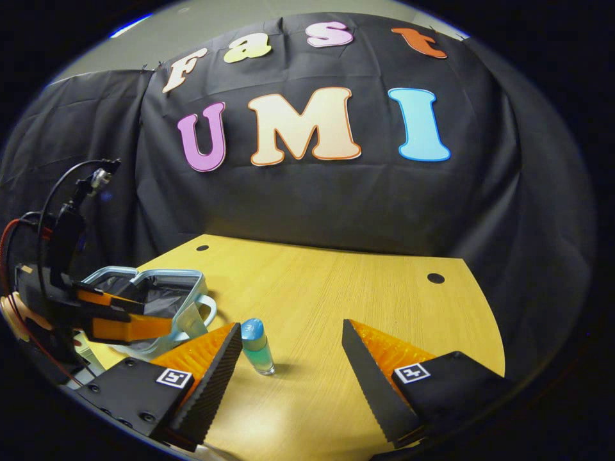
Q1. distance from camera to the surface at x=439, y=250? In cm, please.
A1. 62 centimeters.

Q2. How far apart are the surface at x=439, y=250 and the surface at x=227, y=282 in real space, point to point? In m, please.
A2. 0.70 meters.

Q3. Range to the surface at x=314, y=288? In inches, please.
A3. 20 inches.

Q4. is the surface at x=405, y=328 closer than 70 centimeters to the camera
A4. Yes.

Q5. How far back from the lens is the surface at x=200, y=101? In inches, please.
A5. 25 inches.

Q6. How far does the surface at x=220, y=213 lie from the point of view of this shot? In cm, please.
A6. 79 centimeters.

